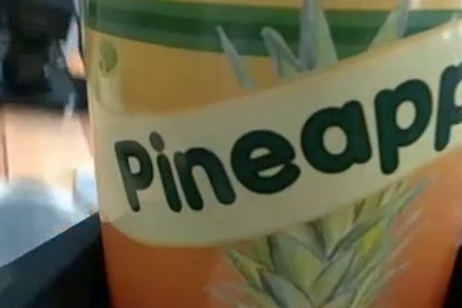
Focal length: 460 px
Give the depth of the pineapple can at (290, 171) relative to the camera. (in cm)
6.1 centimeters.

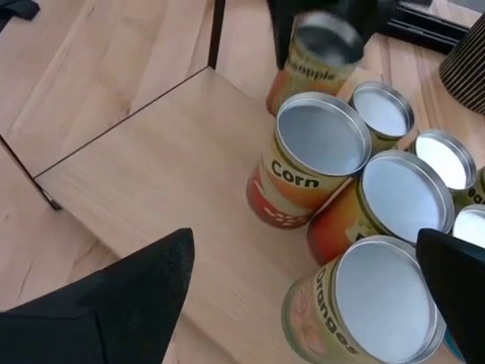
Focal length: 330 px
Give the depth of the Corn can at (313, 161) relative to the camera. (in cm)
20.7 centimeters.

